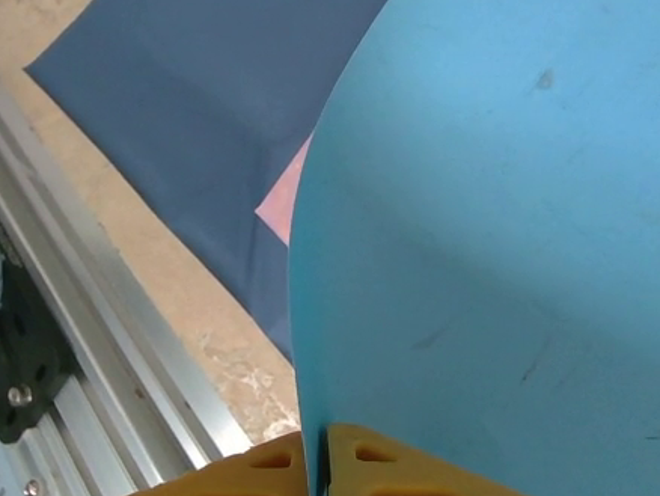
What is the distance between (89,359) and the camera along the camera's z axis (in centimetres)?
31.5

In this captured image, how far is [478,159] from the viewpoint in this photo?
0.15 m

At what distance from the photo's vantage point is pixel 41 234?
35.3cm

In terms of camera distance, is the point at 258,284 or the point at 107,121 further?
the point at 107,121

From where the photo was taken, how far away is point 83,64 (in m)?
0.34

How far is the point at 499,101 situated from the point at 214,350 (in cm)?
17.4

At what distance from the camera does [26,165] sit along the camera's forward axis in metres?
0.37

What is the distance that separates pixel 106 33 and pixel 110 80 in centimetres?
3.1

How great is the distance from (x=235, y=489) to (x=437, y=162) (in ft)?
0.35

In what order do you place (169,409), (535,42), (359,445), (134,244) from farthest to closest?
(134,244) → (169,409) → (535,42) → (359,445)

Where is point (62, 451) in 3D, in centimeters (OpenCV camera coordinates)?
(-14.5, 11.0, 31.8)

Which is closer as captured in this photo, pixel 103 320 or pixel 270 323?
pixel 270 323

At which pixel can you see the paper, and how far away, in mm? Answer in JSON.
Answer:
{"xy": [522, 184], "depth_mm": 156}

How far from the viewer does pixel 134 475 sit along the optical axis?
28.9 cm

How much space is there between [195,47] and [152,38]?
0.03 meters

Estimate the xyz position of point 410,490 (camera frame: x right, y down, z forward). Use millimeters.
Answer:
(10, 29, 72)

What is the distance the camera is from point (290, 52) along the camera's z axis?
0.27 meters

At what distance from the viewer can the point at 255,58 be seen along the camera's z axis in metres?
0.28
